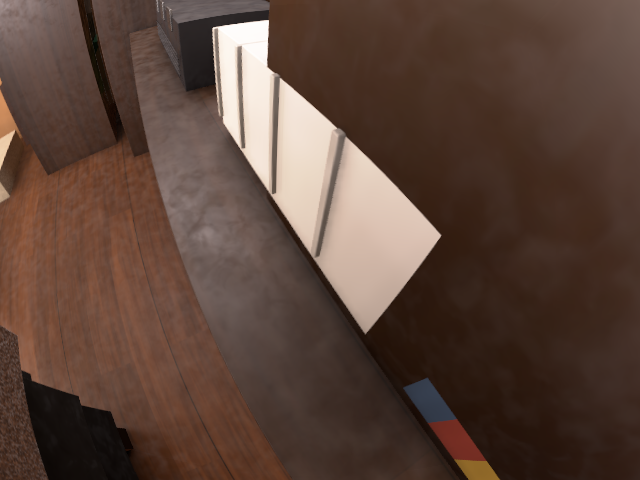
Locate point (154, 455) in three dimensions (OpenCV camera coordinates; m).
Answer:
(-0.562, 0.731, 0.727)

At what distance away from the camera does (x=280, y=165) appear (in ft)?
1.144

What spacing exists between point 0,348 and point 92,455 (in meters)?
0.294

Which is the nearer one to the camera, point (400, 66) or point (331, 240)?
point (400, 66)

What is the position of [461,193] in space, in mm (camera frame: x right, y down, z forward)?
(74, -24, 144)

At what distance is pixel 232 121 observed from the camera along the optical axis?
46.2 centimetres

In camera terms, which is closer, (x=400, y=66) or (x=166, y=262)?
(x=400, y=66)

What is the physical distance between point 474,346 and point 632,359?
0.107 metres

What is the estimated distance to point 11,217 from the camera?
1.150 metres

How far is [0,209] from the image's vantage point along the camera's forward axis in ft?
3.820

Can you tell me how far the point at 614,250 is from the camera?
78mm

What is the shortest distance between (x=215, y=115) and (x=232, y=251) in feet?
1.132

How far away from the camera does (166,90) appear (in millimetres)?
624

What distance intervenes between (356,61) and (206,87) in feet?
2.025

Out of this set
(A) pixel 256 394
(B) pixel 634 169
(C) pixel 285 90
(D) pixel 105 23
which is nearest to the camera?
(B) pixel 634 169

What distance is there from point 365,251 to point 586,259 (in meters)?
0.179

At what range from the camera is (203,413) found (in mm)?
852

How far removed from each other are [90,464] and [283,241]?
0.544 meters

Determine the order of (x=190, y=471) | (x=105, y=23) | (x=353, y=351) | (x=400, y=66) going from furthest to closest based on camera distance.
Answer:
(x=105, y=23) → (x=190, y=471) → (x=353, y=351) → (x=400, y=66)

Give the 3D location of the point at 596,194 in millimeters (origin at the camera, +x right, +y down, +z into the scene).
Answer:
(106, -18, 80)

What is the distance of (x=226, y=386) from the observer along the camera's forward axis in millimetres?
922

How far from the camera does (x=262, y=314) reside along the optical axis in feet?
1.122
